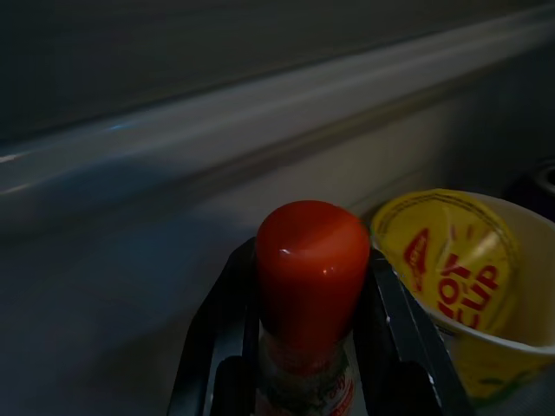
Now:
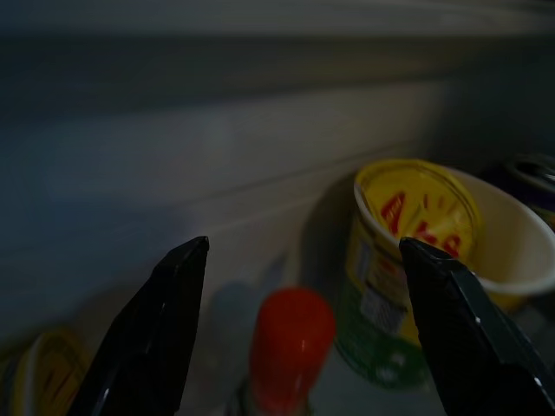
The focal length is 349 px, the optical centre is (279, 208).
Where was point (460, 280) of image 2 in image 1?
on the gripper
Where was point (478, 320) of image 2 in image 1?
on the gripper
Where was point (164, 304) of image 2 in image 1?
on the gripper
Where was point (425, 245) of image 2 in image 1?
on the gripper
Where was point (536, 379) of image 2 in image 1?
on the gripper
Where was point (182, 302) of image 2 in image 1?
on the gripper
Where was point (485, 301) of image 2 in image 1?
on the gripper
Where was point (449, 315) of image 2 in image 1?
on the gripper
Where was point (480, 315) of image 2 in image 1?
on the gripper
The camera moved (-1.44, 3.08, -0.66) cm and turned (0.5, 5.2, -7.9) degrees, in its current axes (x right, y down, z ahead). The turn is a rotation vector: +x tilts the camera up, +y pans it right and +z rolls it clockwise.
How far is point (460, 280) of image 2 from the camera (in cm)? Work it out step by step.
In image 1: it moves with the camera, so can't triangulate
Estimated depth ≈ 7.8 cm
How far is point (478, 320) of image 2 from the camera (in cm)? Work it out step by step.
In image 1: it moves with the camera, so can't triangulate
Estimated depth ≈ 6.8 cm
